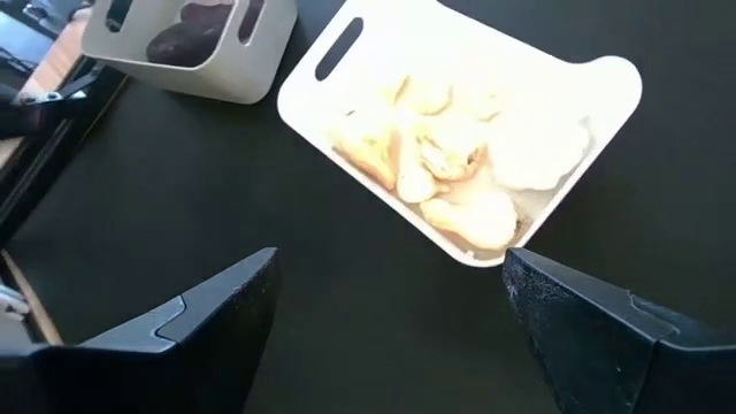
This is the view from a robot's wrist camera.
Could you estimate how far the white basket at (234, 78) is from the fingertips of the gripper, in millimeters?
322
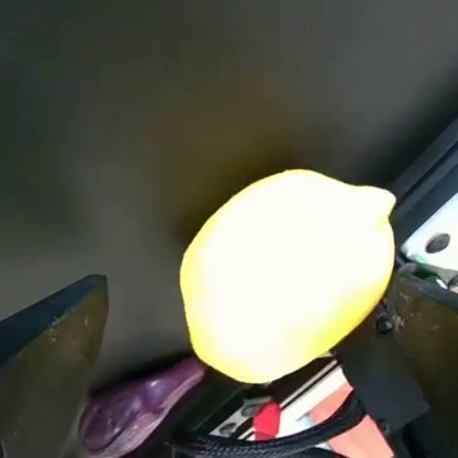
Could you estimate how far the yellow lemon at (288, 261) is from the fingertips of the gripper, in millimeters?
15
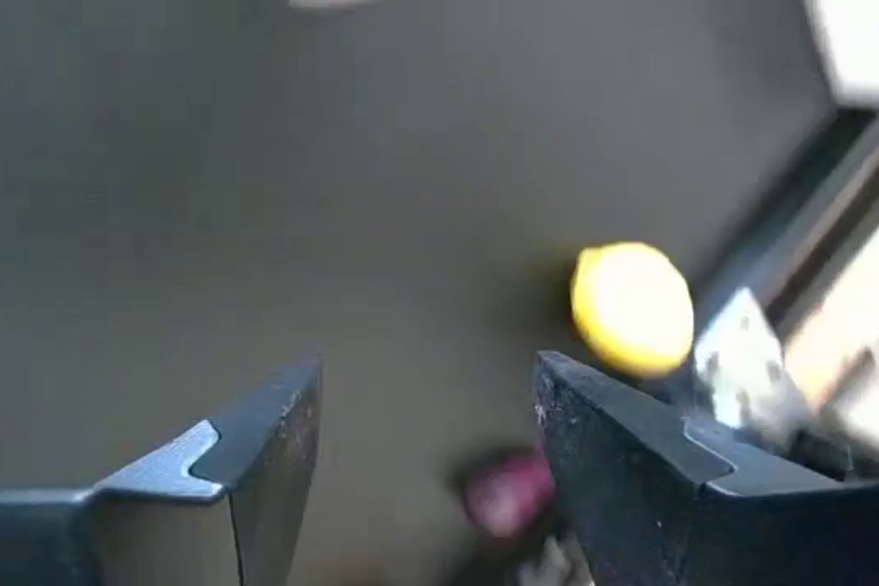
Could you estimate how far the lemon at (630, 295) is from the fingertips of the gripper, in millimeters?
169
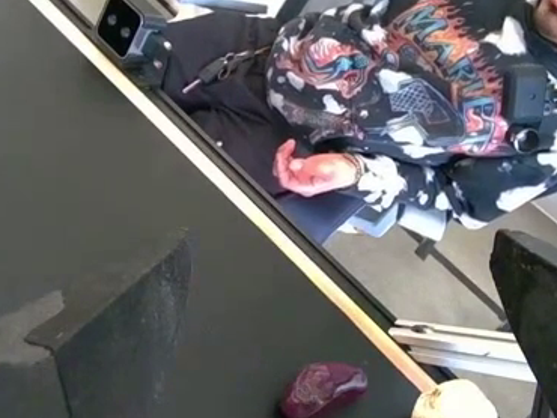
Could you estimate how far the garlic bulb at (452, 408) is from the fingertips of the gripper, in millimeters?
199
